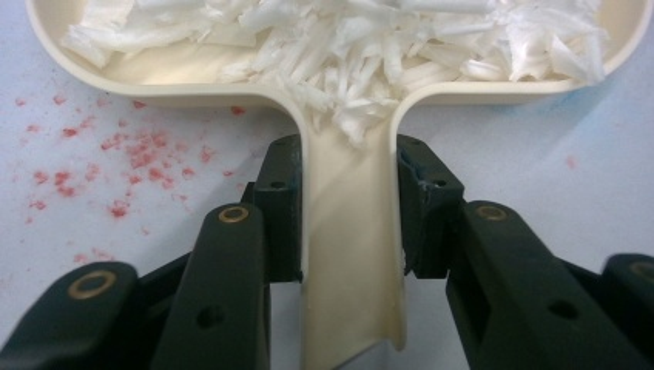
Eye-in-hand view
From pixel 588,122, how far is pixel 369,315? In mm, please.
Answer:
approximately 98 millimeters
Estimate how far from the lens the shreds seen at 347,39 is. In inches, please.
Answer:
approximately 3.8 inches
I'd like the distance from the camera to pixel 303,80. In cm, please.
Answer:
approximately 9.8 centimeters
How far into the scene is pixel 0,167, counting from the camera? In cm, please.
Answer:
approximately 10.8 centimeters
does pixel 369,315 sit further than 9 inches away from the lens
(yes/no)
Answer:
no
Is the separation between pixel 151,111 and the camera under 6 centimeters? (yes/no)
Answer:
no
